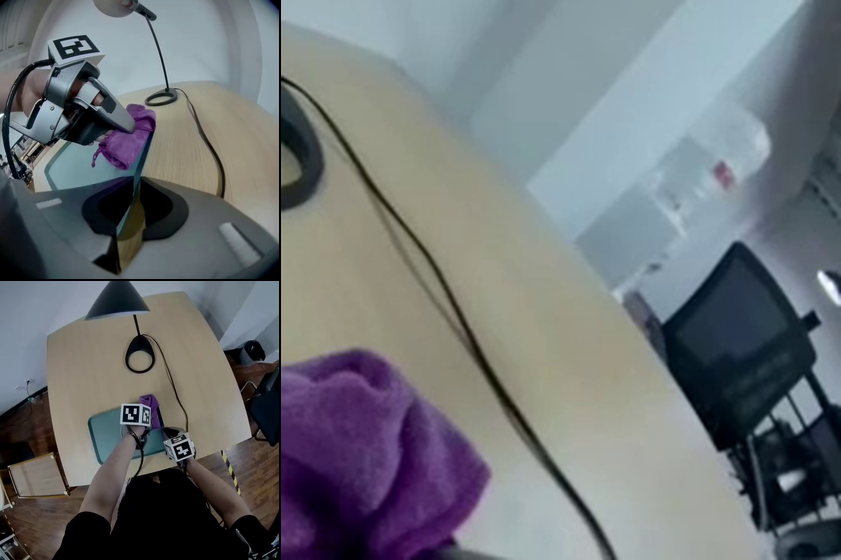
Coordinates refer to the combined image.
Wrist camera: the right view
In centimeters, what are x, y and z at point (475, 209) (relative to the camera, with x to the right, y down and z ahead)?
(-8.1, -7.2, 39.3)

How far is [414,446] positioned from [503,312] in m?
0.193

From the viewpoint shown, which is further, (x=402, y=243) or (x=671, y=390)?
(x=671, y=390)

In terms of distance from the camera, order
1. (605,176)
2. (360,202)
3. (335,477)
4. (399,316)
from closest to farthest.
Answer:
(335,477)
(399,316)
(360,202)
(605,176)

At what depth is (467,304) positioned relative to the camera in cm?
26.4

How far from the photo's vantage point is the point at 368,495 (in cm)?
8.7

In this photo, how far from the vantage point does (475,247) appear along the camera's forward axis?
331mm

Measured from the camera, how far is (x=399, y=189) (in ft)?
1.009

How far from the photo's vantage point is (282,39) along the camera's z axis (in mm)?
406

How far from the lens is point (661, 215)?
145.9cm

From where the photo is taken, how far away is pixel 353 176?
269 mm

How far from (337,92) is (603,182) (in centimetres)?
90.6

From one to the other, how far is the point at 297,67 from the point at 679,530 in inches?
23.73

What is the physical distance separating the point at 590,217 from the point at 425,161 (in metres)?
1.003

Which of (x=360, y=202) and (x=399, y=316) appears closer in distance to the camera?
(x=399, y=316)

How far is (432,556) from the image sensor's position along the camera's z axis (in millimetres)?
83

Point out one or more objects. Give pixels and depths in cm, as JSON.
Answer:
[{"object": "cloth", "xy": [340, 457], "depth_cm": 8.6}]

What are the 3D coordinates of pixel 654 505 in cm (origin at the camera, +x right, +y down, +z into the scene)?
(8.4, 16.5, 28.8)
